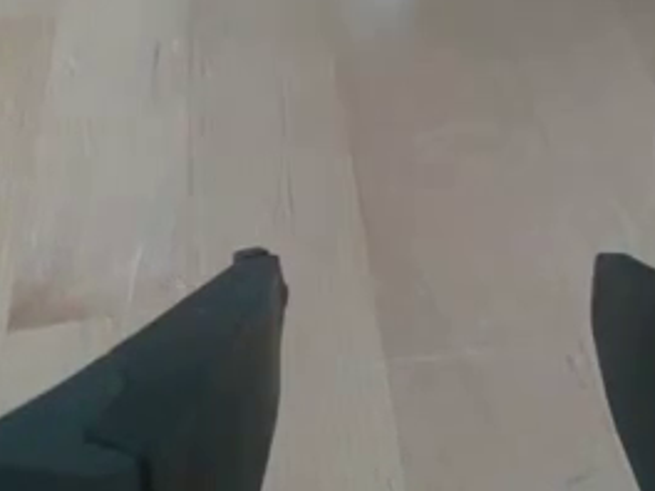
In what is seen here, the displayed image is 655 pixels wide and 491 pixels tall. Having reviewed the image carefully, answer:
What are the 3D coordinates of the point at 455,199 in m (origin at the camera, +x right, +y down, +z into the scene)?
(0.035, -0.013, 0.217)

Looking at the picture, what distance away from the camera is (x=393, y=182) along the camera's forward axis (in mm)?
223

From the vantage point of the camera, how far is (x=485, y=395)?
18.5cm

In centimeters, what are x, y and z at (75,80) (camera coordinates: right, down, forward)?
(-8.2, -5.4, 26.3)

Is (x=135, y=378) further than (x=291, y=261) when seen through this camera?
No

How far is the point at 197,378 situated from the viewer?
7.3cm

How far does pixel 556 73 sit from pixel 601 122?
0.076 ft

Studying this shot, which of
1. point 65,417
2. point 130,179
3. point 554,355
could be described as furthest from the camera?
point 130,179

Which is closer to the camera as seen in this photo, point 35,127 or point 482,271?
point 482,271

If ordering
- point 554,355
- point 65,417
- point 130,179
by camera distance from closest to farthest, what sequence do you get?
point 65,417 < point 554,355 < point 130,179

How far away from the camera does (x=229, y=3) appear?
27.5cm

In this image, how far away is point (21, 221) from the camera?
0.232 meters

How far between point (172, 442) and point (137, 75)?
21.2 centimetres

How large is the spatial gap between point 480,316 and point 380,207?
42mm

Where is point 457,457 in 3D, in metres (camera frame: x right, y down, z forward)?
(0.028, 0.046, 0.178)

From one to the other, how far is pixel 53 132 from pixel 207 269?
76 millimetres

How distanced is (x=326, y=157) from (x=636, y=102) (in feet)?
0.301

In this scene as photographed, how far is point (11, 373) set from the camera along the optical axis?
20.5cm

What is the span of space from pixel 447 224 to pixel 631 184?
0.167ft

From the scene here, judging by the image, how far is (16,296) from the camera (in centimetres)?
21.8

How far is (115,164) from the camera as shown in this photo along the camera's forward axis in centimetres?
24.0

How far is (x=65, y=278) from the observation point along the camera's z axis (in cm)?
21.9
